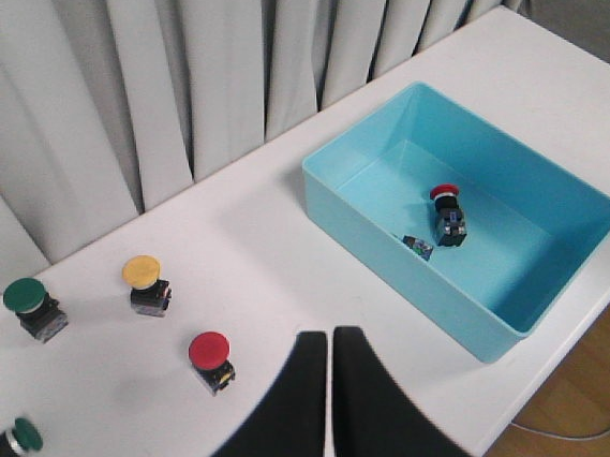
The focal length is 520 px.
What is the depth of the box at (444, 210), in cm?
69.1
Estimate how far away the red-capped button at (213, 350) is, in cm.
49.3
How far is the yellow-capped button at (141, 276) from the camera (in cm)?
55.1
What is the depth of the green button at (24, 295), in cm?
55.2
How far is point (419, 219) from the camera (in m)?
0.717
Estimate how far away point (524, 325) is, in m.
0.595
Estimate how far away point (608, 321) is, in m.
1.543
